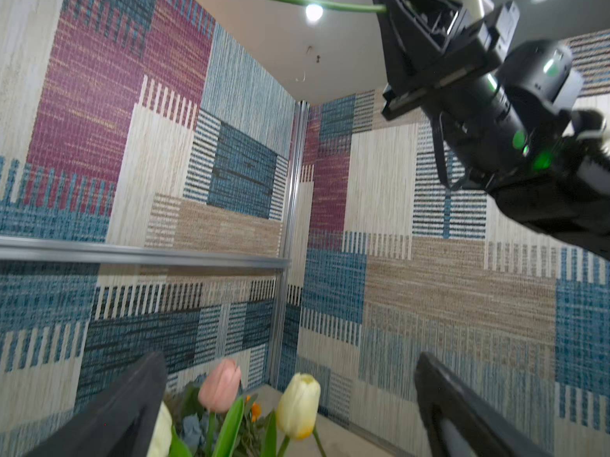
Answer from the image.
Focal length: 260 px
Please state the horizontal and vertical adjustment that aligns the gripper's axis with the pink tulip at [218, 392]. 67 mm to the left, 157 mm down
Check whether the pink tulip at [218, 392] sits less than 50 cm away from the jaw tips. Yes
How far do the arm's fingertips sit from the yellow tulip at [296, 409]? Roughly 149 mm
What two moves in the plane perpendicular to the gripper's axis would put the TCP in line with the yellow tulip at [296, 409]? 5 mm to the right, 136 mm down
